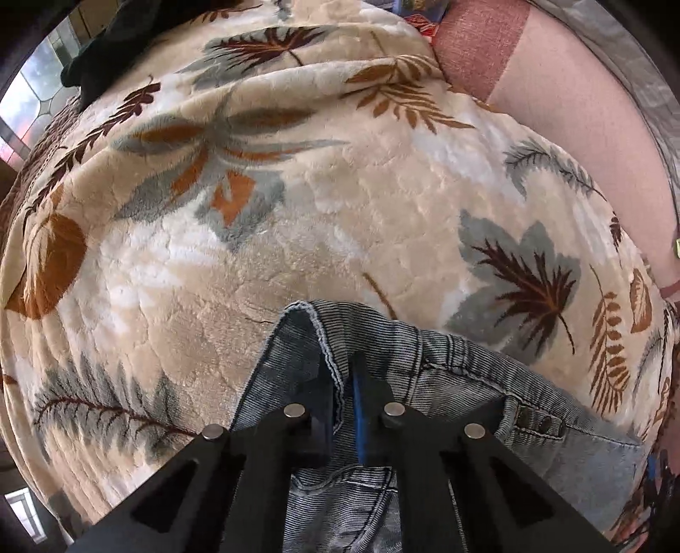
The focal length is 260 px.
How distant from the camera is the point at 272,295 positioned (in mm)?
132

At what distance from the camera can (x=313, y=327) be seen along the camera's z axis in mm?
124

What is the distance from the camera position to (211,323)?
0.403 feet

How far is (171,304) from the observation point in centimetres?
11.9

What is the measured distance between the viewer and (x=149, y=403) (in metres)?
0.110

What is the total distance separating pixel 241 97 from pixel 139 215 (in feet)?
0.350

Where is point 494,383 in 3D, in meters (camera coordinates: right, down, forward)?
(0.091, 0.053, 0.127)

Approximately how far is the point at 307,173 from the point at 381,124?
8.1 centimetres

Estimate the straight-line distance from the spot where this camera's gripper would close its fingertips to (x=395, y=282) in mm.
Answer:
55

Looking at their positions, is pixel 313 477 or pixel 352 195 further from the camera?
pixel 352 195

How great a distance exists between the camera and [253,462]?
0.179 feet

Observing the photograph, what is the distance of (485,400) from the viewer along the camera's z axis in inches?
4.91

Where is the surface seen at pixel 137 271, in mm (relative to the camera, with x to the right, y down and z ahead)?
(-120, -13, 121)

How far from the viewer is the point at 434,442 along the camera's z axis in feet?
0.203

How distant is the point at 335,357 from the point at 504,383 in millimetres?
106

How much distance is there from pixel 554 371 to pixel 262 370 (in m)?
0.220

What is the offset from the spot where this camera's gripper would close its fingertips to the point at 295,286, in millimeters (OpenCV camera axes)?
(-23, -38, 5)

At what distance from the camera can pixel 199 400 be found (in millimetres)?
117

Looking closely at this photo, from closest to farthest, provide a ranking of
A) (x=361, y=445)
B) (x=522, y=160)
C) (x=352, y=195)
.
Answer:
(x=361, y=445), (x=352, y=195), (x=522, y=160)

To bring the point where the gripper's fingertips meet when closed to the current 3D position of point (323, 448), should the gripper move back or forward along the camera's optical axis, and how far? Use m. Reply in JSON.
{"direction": "back", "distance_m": 0.064}

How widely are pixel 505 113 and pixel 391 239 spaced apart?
26.9 cm

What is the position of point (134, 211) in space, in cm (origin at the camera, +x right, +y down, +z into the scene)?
(-13.7, -5.4, 12.9)

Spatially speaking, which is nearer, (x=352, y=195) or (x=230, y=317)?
(x=230, y=317)

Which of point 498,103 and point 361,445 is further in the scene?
point 498,103

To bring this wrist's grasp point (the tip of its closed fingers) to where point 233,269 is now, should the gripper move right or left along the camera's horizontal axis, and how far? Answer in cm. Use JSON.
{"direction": "left", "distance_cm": 5.4}

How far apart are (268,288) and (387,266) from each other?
0.068 m

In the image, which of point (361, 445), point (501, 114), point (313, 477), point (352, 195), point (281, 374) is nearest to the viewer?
point (361, 445)
